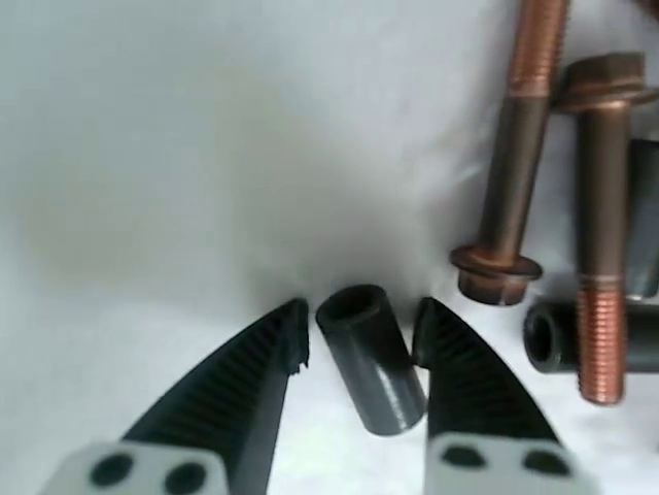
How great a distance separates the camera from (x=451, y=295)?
133mm

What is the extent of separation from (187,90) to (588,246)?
0.333 ft

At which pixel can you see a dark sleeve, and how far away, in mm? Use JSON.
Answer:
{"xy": [373, 361], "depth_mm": 122}

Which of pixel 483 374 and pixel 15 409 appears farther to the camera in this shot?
pixel 15 409

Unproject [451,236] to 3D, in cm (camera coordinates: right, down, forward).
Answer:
(3.1, -0.3, 12.6)

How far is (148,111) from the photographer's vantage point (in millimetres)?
110

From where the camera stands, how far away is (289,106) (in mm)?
110

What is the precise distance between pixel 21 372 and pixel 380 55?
0.428 ft

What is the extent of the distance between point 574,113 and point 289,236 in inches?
2.99

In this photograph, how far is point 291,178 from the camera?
117mm

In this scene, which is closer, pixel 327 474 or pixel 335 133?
pixel 335 133

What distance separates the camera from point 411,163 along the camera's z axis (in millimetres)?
118

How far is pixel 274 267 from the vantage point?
4.96 inches

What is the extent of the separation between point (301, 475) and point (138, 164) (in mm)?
107

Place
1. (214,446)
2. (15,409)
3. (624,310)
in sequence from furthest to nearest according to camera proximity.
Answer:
(15,409) → (624,310) → (214,446)

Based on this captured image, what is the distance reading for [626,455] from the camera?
15.7cm

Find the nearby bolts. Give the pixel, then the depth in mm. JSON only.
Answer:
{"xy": [509, 154], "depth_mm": 107}

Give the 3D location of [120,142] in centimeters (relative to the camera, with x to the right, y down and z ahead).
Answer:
(-5.2, -2.5, 11.2)

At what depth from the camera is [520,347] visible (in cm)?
14.0
